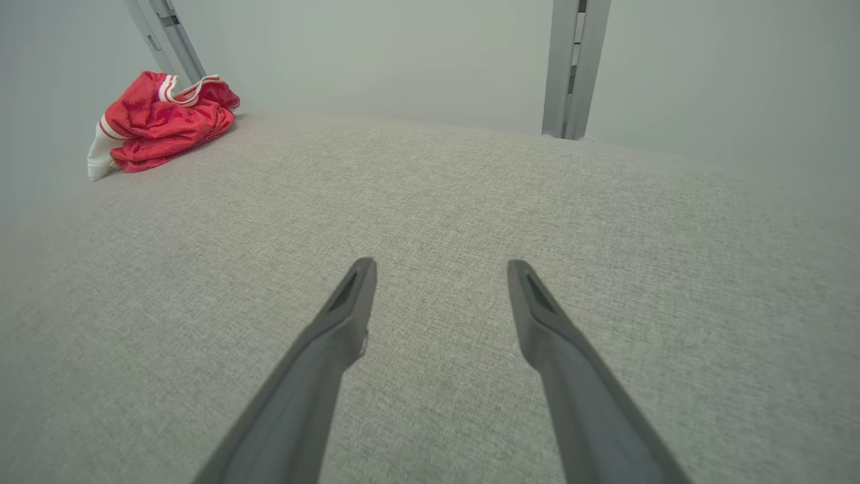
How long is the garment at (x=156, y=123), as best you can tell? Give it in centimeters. 18.8
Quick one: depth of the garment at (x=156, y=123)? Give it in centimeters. 39.2
